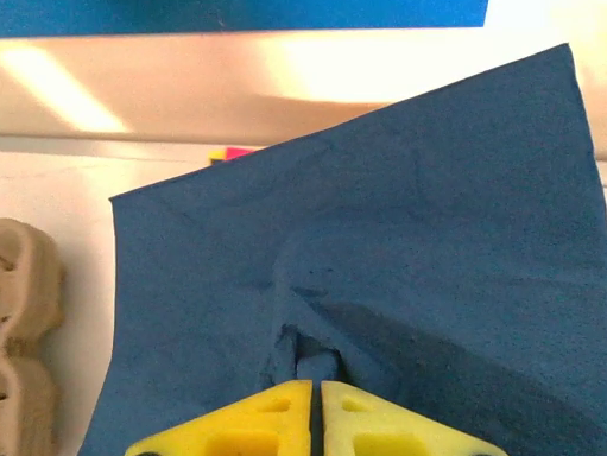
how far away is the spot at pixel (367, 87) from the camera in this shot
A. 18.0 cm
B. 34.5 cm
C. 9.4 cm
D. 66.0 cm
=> B
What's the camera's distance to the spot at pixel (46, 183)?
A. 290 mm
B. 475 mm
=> B
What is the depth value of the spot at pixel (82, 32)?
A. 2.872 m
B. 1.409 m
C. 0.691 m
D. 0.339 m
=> D
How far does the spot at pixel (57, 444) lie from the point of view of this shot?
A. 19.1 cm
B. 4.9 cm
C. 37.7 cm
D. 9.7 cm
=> C
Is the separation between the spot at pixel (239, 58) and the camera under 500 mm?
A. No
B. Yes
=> B
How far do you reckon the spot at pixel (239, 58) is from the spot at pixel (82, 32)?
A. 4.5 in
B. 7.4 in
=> A
